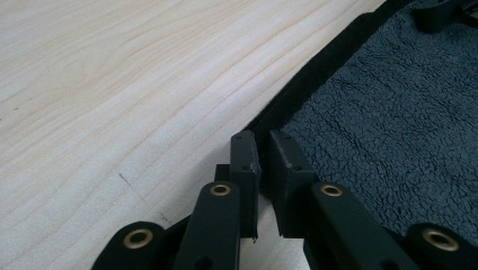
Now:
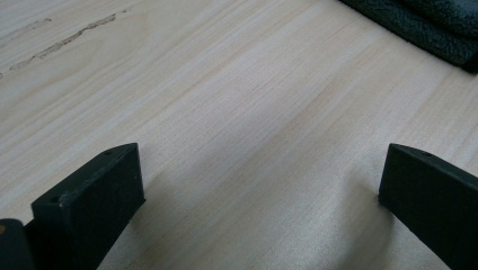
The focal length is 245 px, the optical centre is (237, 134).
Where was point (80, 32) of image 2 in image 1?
out of view
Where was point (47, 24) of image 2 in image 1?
out of view
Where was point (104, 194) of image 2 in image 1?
on the gripper
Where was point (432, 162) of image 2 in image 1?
on the gripper
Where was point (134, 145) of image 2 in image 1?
on the gripper
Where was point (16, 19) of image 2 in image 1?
out of view
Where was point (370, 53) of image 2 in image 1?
out of view
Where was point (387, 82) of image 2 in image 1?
out of view
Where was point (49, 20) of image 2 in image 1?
out of view
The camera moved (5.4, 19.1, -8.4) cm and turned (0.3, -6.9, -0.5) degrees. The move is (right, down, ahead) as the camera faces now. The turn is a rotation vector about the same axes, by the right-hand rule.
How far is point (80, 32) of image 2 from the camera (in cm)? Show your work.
Same point in image 1: out of view, so can't triangulate
Estimated depth ≈ 13.9 cm
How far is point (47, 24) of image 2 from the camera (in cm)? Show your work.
Same point in image 1: out of view, so can't triangulate
Estimated depth ≈ 14.2 cm
